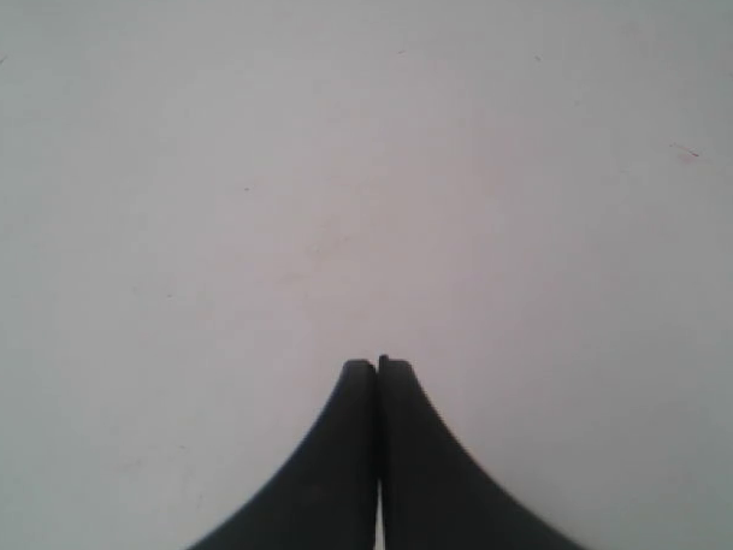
Can you tell how far the point at (x=642, y=319) is from the camera? Answer: The point at (x=642, y=319) sits about 280 millimeters away.
Of the point at (x=59, y=74) and the point at (x=717, y=358), which lies nearer to the camera? Answer: Should be the point at (x=717, y=358).
need distance the point at (x=717, y=358) to the point at (x=662, y=258) Answer: Just about 59 millimeters.
How do the point at (x=603, y=201) and the point at (x=35, y=360) compare, which is closer to the camera? Answer: The point at (x=35, y=360) is closer to the camera.
In three-dimensional space, how far apart are the point at (x=35, y=360) and the point at (x=603, y=201)? Answer: Best guess: 300 millimeters.
i need the depth for the point at (x=662, y=258) Answer: The camera is 303 millimeters from the point at (x=662, y=258).
What's the camera's distance to the point at (x=449, y=260)? Answer: About 308 millimeters from the camera.
